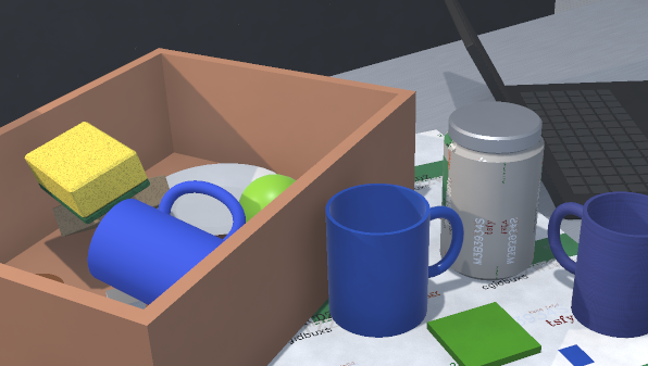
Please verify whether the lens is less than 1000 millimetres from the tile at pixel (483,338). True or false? true
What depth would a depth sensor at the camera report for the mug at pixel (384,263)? 673 millimetres
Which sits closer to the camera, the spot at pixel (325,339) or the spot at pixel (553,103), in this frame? the spot at pixel (325,339)
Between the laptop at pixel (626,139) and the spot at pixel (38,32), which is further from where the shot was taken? the spot at pixel (38,32)
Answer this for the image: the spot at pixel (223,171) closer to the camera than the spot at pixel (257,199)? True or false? false
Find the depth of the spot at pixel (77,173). 732 millimetres
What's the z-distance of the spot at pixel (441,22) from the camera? 1555 millimetres
